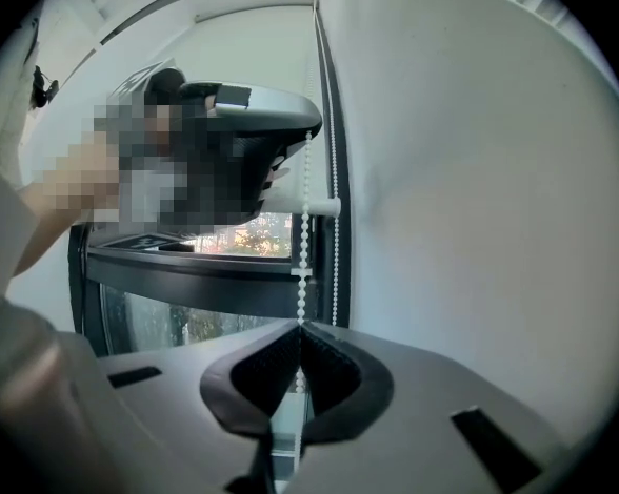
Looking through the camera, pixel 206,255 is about 9.9 inches away.
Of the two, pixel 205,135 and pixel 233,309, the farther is pixel 233,309.
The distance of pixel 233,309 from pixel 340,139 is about 12.9 inches.
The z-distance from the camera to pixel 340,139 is 8.7 inches.
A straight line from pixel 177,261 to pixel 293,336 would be 10.5 inches long.
